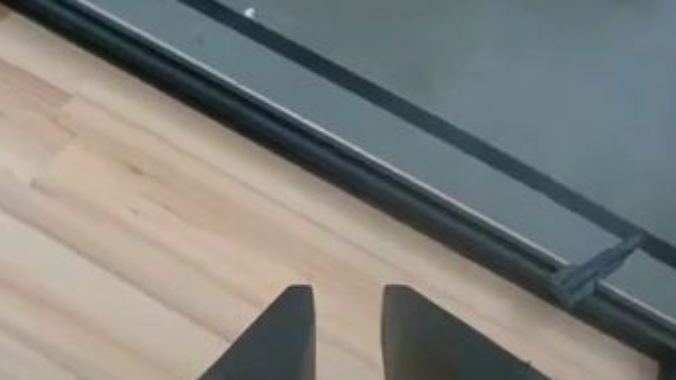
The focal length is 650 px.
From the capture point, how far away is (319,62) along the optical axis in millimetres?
1775

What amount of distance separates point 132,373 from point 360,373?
125 mm

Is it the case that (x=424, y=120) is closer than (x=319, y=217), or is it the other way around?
(x=319, y=217)

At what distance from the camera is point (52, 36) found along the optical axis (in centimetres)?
43.0

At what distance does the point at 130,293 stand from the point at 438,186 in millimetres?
1362

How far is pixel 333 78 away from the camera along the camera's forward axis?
5.771 feet

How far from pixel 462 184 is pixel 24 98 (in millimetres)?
1394

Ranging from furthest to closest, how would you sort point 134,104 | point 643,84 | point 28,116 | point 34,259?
point 643,84 > point 134,104 > point 28,116 > point 34,259

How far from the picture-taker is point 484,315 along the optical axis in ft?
1.356

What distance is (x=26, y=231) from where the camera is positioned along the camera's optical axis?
34.5cm

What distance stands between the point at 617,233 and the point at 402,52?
775mm

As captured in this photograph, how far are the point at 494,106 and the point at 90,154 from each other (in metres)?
1.650

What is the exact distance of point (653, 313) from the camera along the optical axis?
0.434 meters

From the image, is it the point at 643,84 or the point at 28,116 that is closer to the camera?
the point at 28,116

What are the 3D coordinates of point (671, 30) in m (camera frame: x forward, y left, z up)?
(2.480, -1.237, 0.593)

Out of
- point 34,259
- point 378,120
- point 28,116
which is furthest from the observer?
point 378,120

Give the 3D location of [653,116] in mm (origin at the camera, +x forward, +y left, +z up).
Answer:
(2131, -1007, 236)

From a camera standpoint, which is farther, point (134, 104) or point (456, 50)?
point (456, 50)

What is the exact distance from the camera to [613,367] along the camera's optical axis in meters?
0.422

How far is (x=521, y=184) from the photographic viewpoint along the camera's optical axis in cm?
175.9

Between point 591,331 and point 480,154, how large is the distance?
1.372m

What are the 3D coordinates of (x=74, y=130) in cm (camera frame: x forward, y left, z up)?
(39.3, 16.5, 3.7)

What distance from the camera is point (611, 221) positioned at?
1.784 metres
